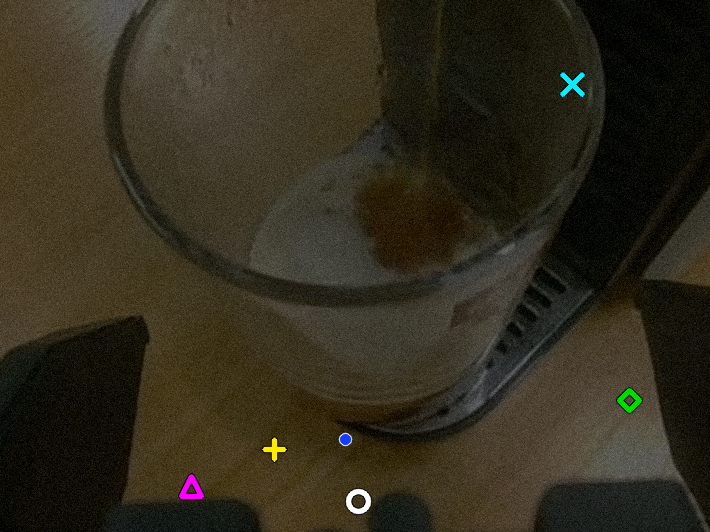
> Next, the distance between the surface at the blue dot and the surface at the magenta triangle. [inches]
1.8 in
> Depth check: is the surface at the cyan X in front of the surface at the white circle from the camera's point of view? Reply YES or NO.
YES
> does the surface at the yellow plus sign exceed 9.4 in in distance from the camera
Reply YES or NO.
NO
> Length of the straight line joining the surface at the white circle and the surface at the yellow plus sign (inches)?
1.1 in
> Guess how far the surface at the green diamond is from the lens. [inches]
7.1 in
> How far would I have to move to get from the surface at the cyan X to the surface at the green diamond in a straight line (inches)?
4.5 in
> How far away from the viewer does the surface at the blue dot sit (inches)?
7.1 in
